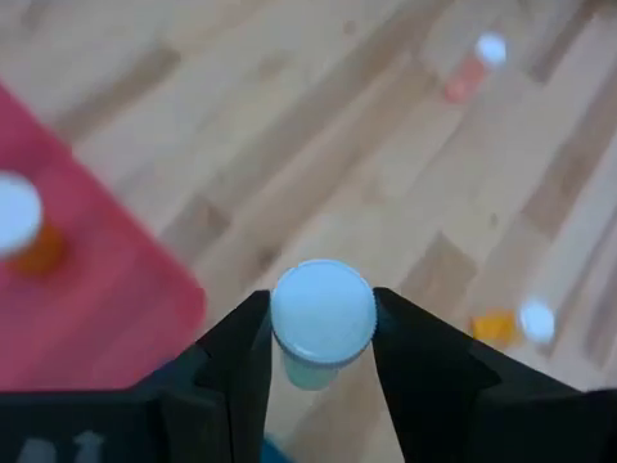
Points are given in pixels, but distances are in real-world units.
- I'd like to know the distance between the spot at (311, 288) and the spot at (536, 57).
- Best guess: 50.5 cm.
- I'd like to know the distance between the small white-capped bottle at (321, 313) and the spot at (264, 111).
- Best guess: 29.7 cm.
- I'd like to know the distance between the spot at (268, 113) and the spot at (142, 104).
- Best guess: 10.4 cm.
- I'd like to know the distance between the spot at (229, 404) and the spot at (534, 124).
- Best guess: 47.4 cm.
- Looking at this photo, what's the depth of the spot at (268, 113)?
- 36.0 cm or so.
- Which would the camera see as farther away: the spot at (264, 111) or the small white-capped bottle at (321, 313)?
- The spot at (264, 111) is further.
